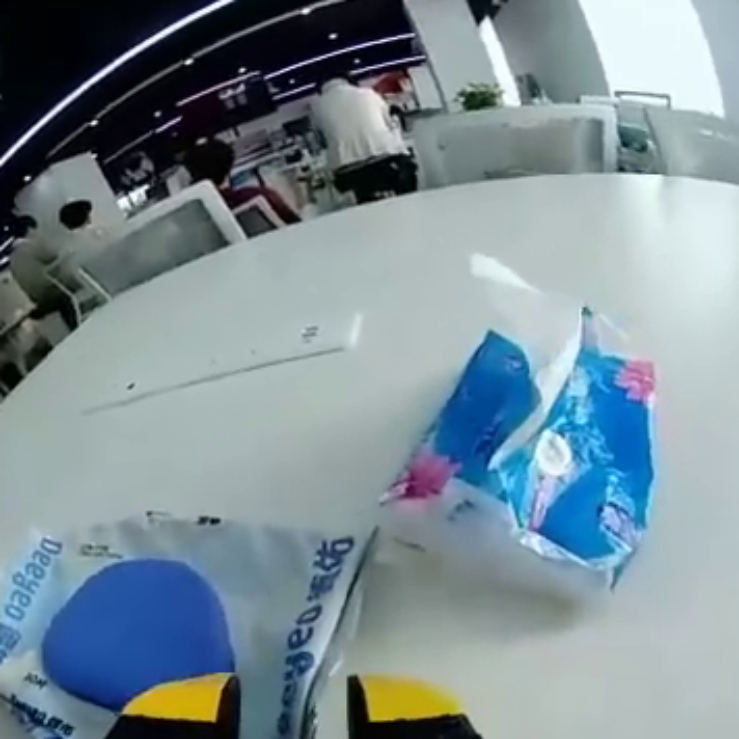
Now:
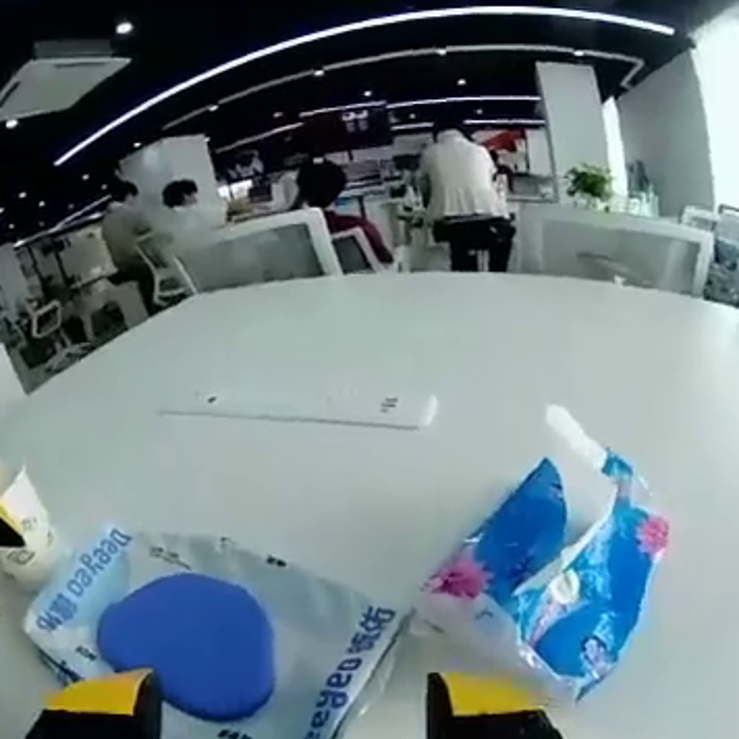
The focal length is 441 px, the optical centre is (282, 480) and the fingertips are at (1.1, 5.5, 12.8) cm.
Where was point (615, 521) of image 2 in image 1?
[587, 372]
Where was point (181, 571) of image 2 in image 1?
[112, 562]
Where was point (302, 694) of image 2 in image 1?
[266, 667]
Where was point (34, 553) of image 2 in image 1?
out of view
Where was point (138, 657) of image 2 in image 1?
[84, 670]
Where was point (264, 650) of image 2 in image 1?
[215, 626]
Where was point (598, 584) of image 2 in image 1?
[593, 445]
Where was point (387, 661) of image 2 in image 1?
[352, 602]
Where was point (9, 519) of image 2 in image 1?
out of view
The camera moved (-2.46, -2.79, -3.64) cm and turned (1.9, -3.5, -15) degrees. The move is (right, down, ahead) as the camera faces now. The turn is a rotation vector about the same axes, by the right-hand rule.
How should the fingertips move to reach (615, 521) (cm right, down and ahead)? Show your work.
Match in image 1: (587, 372)
Lens distortion: too large to triangulate
Depth: about 19.3 cm
Right of the camera: about 18.5 cm
Down from the camera: about 2.3 cm
Offset = (right, down, depth) - fingertips = (18.5, 2.3, 19.3) - (1.1, 5.5, 12.8) = (17.4, -3.2, 6.5) cm
Between the fingers? no
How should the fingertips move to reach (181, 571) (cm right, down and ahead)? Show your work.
Match in image 1: (112, 562)
Lens distortion: too large to triangulate
Depth: about 26.4 cm
Right of the camera: about -6.3 cm
Down from the camera: about 5.7 cm
Offset = (right, down, depth) - fingertips = (-6.3, 5.7, 26.4) - (1.1, 5.5, 12.8) = (-7.4, 0.2, 13.6) cm
Between the fingers? no
